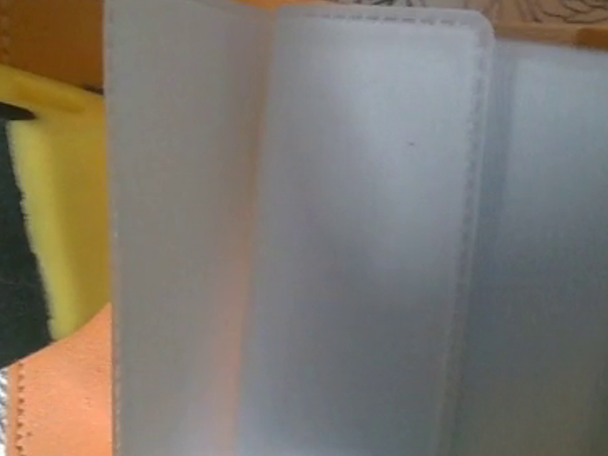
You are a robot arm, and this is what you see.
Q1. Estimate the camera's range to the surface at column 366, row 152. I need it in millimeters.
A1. 92 mm

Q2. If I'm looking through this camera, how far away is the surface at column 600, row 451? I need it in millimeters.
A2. 90 mm

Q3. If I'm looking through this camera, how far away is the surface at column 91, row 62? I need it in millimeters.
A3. 104 mm

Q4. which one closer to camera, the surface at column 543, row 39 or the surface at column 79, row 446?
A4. the surface at column 543, row 39

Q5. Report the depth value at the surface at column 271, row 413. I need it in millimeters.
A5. 100 mm

